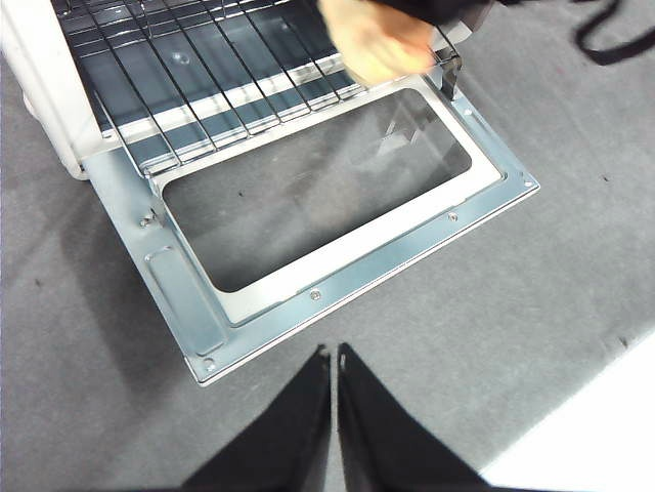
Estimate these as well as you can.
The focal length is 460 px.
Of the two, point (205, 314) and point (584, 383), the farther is point (584, 383).
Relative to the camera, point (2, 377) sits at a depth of 27.6 cm.
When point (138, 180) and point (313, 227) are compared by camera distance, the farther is point (313, 227).
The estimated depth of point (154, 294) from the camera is 27.0 cm.
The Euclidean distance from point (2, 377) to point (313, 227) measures 22.0 cm.
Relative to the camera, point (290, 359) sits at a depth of 31.7 cm.
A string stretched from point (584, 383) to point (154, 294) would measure 31.6 cm.
